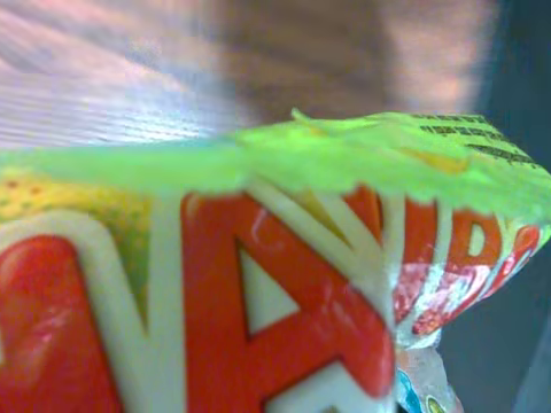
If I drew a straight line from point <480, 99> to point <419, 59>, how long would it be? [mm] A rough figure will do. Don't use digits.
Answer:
thirty-five millimetres
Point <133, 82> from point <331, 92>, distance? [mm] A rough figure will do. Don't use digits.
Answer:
eighty-five millimetres
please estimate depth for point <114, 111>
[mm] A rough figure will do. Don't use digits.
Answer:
one hundred sixty-two millimetres
